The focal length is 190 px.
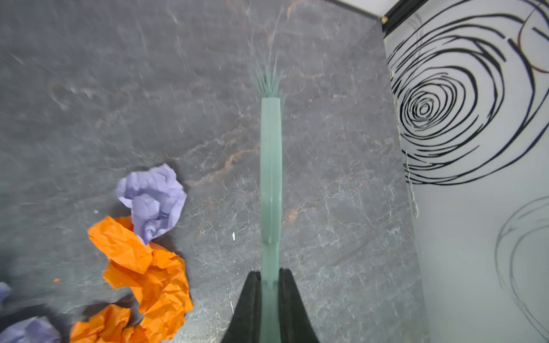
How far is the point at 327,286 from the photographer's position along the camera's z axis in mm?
274

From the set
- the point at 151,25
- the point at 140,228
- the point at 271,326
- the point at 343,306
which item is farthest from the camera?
the point at 343,306

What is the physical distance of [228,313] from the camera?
224mm

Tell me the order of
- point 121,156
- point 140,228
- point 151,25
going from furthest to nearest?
point 151,25, point 121,156, point 140,228

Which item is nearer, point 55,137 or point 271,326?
point 271,326

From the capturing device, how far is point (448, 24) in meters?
0.361

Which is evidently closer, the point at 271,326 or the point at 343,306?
the point at 271,326

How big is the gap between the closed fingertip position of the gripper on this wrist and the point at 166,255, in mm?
151

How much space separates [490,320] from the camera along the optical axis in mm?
308

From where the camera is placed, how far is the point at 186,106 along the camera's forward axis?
0.242 meters

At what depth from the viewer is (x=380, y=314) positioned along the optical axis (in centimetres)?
30.1

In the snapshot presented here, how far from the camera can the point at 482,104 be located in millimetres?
319

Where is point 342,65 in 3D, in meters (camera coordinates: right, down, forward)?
(0.137, -0.183, 0.353)

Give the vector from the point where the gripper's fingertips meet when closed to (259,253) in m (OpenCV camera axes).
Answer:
(-0.011, 0.048, 0.152)

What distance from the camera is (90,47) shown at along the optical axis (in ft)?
0.697

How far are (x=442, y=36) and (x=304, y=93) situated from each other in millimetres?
311

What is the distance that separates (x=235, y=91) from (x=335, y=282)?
0.970ft

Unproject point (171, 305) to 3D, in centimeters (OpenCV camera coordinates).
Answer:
(-9.6, 12.6, 19.1)

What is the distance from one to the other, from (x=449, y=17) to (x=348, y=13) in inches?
7.17

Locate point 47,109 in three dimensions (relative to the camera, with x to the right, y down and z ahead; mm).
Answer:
(-220, -58, 191)

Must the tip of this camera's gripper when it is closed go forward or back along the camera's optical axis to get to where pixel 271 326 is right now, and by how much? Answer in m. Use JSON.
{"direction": "back", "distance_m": 0.019}

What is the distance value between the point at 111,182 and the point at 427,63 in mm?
571

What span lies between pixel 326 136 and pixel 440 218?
28.1 centimetres

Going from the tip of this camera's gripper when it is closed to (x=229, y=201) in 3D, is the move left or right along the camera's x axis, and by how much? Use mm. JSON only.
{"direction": "left", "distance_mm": 48}

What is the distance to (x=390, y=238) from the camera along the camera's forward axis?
0.332 metres

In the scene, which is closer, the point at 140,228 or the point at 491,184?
the point at 140,228

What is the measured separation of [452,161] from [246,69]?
40.1 cm
